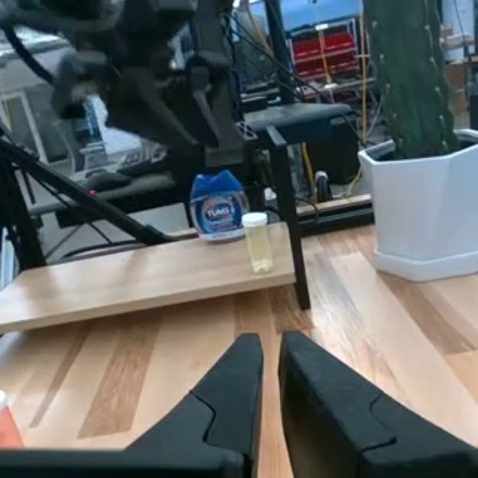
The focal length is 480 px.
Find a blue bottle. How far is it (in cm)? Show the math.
Location: (216, 200)
Opposite edges: (218, 173), (218, 240)
Span in pixels = 240 − 173 = 67 px
True span ≈ 9.7 cm
Depth = focal length × true span ÷ span in pixels = 480 × 9.7 ÷ 67 = 69.5 cm
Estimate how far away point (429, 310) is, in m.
0.49
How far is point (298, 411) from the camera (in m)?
0.08
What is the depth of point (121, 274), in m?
0.66
